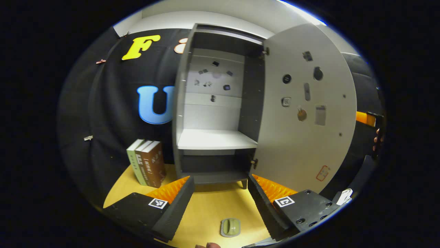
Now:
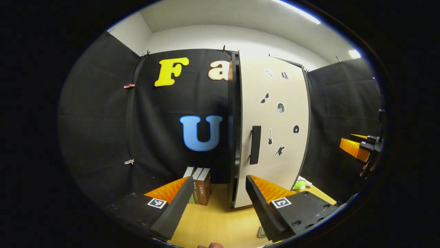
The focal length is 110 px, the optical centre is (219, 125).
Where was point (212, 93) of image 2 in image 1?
[174, 65]
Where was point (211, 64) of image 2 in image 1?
[180, 41]
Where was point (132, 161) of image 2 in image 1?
[91, 137]
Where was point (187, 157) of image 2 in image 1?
[141, 131]
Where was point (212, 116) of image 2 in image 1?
[170, 87]
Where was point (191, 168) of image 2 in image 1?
[139, 141]
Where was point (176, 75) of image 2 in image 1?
[143, 49]
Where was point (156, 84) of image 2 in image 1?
[123, 58]
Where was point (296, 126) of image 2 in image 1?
moved
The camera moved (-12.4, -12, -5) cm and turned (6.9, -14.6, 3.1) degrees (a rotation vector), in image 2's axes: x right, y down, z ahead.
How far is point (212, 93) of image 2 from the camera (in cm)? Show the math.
Match in image 1: (174, 65)
Lens distortion: too large to triangulate
Estimated depth ~ 84.1 cm
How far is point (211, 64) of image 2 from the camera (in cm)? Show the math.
Match in image 1: (180, 41)
Lens distortion: too large to triangulate
Estimated depth ~ 82.2 cm
